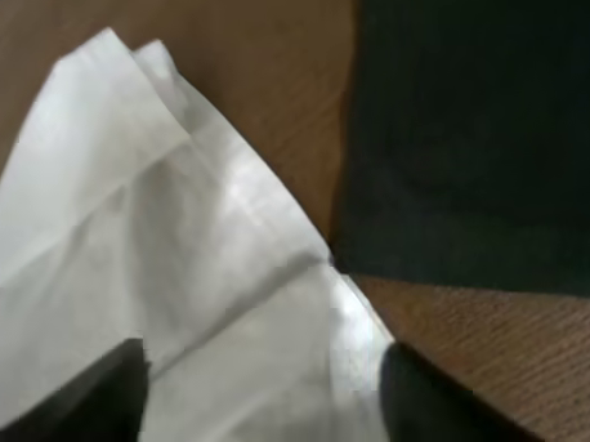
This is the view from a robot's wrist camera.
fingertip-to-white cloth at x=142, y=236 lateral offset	left 5.7 cm
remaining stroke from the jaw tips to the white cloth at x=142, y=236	10.1 cm
